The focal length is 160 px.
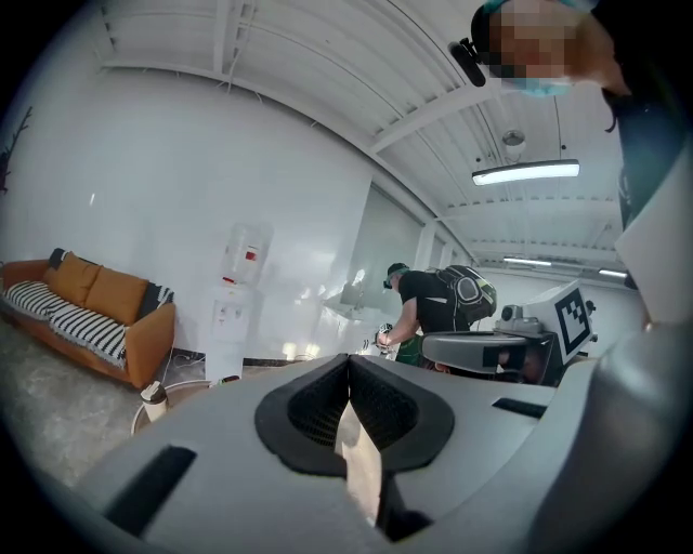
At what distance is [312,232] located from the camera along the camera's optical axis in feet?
5.451

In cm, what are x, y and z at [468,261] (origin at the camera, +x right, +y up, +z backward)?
(376.5, 42.1, -437.1)

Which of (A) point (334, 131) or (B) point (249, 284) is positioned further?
(A) point (334, 131)

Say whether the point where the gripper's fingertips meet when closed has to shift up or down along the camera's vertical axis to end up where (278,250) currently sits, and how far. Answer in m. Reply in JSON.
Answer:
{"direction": "up", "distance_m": 0.289}

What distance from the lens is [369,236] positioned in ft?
7.431

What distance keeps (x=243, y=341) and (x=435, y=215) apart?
3597 mm

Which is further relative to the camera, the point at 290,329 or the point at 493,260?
the point at 493,260

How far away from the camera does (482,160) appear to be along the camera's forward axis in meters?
1.415

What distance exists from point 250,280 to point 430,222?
3211mm

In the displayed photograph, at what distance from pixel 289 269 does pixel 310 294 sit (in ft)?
1.139

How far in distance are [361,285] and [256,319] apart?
139.2 centimetres

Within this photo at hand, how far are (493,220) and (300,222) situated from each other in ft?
11.264

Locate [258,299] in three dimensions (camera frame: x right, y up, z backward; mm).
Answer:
(-841, -232, -1432)

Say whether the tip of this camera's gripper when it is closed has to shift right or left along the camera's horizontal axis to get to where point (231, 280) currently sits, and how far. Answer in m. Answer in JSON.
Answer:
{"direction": "left", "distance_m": 0.881}

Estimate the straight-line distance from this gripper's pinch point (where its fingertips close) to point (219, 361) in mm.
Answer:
1492

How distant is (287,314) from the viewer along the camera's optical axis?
62.84 inches

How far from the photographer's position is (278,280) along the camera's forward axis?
152.2 centimetres

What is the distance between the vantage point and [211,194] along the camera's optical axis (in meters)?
1.101

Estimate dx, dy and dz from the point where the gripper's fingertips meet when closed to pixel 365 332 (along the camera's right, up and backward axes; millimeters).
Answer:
(175, -516, -1433)

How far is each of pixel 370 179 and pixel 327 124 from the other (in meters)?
0.874

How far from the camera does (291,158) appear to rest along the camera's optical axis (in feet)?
4.706

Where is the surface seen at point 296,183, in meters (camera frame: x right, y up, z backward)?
(-0.517, 0.938, -1.503)

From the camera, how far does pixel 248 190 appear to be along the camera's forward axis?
1.274 meters

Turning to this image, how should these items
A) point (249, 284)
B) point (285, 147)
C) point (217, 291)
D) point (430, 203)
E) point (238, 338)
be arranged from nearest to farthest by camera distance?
point (217, 291) < point (238, 338) < point (249, 284) < point (285, 147) < point (430, 203)

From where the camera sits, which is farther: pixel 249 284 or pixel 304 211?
pixel 304 211

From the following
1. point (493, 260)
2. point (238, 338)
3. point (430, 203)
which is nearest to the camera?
point (238, 338)

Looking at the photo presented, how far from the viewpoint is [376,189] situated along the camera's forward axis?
2.261 metres
